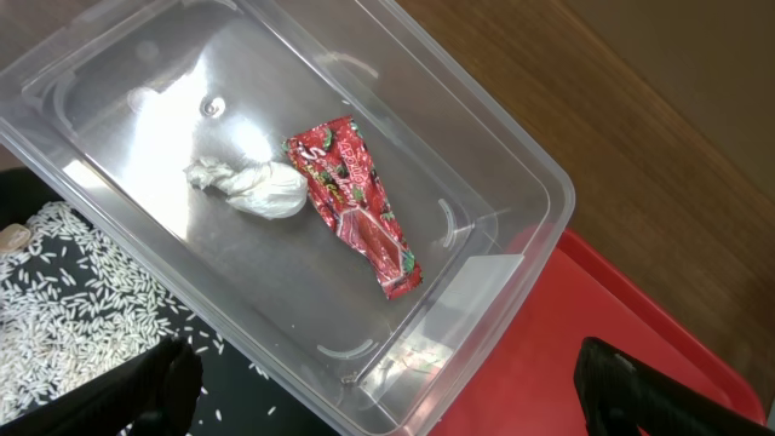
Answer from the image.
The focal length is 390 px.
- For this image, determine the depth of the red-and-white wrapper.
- 28.4 cm.
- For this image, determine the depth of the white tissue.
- 24.7 cm.
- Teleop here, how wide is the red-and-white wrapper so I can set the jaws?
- 4.5 cm.
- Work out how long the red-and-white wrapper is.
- 13.6 cm.
